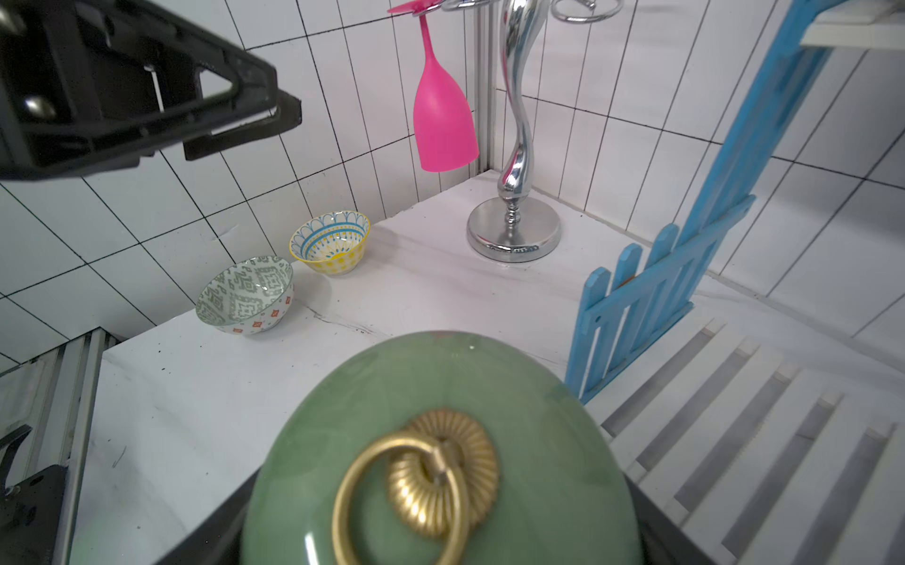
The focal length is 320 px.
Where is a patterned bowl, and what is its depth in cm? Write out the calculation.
Position in the image: (243, 301)
Endpoints: (200, 294), (293, 294)
Size in the image = 293 - 200 = 93 px
True size ≈ 12.6 cm
Distance from the camera = focal length × true size / size in the image = 320 × 12.6 / 93 = 43.4 cm
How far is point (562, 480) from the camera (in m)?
0.063
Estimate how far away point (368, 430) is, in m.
0.065
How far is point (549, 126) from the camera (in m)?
0.566
